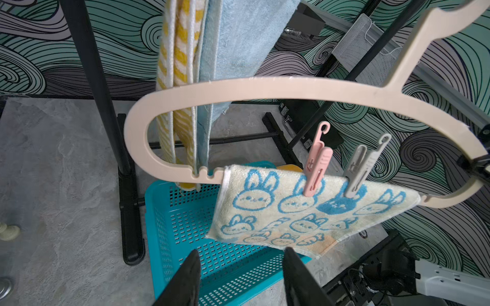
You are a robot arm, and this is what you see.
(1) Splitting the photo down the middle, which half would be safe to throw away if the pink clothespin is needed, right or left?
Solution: Left
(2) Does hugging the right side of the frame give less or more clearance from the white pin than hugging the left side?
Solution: Less
